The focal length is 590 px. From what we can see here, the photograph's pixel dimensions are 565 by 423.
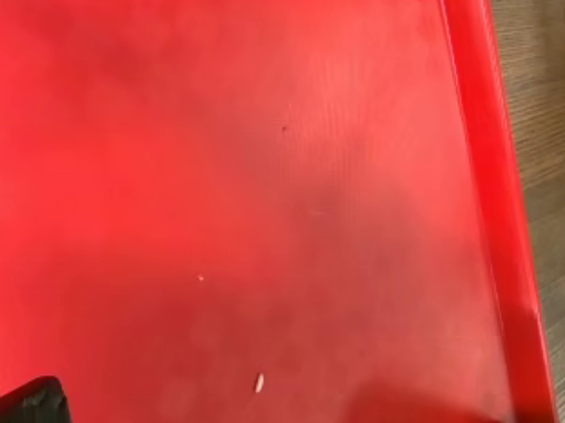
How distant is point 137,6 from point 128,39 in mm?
11

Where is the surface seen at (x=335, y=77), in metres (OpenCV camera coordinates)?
(0.021, -0.052, 0.227)

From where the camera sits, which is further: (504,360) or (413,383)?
(504,360)

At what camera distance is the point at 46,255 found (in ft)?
0.58

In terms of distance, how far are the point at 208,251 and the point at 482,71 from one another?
0.15 m

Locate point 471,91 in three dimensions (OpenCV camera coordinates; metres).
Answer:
(0.087, -0.055, 0.261)

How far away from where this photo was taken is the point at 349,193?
23.3 cm

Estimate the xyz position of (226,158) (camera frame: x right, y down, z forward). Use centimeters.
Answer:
(-1.9, -1.8, 20.6)

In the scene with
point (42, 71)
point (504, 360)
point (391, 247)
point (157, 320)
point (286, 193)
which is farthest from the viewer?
point (504, 360)

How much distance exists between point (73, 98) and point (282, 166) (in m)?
0.07

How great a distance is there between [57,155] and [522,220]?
0.20 metres

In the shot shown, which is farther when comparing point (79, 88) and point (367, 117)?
point (367, 117)

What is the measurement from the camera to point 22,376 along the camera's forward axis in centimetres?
17.7

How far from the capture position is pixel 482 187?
0.893ft

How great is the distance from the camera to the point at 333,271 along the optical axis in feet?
0.76

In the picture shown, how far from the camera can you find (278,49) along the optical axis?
0.21 meters

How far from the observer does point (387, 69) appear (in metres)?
0.24

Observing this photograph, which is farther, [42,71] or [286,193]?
[286,193]

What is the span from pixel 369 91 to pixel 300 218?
0.06 m

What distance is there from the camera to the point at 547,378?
28.8cm

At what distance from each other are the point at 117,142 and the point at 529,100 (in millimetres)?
214

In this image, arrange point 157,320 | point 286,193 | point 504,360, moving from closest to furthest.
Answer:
point 157,320 → point 286,193 → point 504,360

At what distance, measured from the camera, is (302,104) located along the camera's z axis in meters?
0.22
